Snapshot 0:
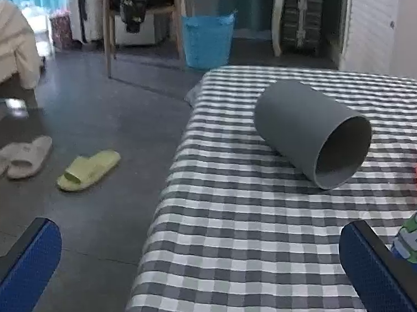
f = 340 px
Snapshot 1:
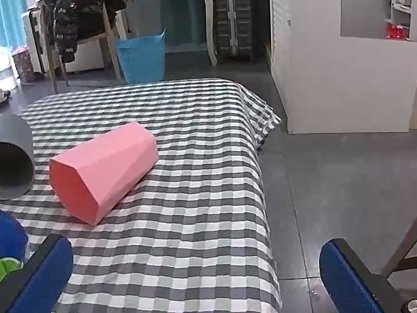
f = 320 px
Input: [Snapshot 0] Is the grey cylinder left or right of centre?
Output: right
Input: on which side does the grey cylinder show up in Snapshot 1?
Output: left
